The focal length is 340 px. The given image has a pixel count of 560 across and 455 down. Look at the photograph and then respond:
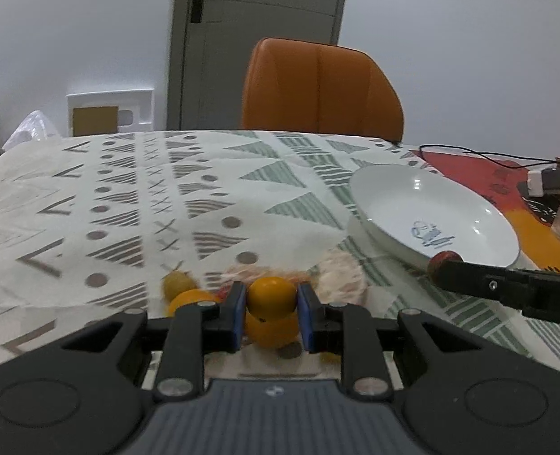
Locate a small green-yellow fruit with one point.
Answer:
[177, 284]

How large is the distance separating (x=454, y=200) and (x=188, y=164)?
0.345m

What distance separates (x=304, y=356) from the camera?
211 millimetres

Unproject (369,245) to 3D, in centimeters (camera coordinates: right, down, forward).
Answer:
(8.9, 1.9, 32.2)

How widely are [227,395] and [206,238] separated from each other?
0.797ft

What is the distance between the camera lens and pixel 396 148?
571 millimetres

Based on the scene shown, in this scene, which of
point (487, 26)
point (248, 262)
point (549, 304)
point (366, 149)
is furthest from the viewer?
point (487, 26)

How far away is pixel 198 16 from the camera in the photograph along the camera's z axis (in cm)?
135.6

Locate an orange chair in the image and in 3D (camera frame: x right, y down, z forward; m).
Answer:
[322,88], at (0.114, -0.369, 0.830)

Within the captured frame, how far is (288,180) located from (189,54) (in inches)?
54.92

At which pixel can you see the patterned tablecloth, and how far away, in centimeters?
[120,225], 28.1 centimeters

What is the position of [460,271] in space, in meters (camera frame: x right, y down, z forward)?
(0.098, 0.025, 0.162)

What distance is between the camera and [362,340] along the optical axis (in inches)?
3.21

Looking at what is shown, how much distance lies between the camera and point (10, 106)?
4.048ft

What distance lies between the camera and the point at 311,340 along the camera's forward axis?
10.0 centimetres

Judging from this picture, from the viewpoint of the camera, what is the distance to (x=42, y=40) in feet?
3.712

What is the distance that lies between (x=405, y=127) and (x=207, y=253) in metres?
1.226

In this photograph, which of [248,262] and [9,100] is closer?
[248,262]

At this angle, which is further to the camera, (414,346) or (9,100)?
(9,100)

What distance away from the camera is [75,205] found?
0.299 metres
